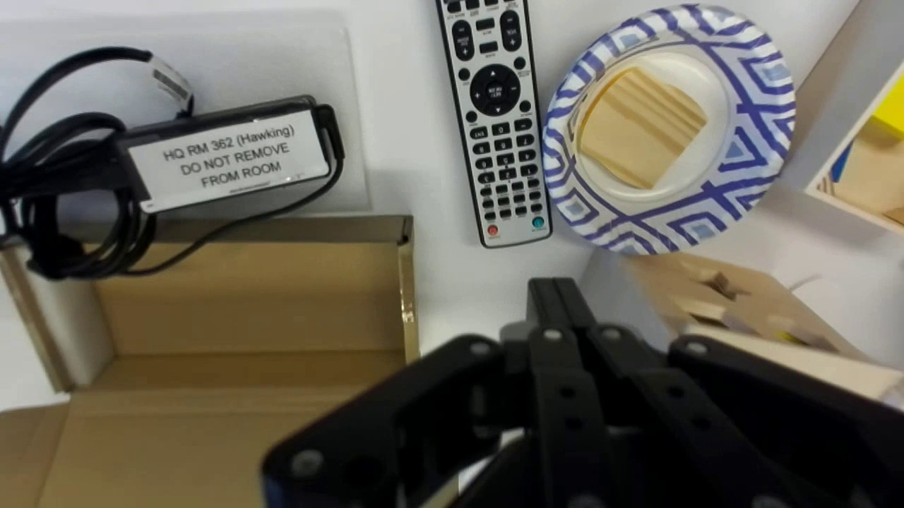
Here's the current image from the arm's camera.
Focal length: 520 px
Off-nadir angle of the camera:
27°
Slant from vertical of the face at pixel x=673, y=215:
41°
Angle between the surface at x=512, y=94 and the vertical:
85°
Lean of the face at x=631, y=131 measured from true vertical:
87°
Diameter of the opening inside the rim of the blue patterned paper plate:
14.2 centimeters
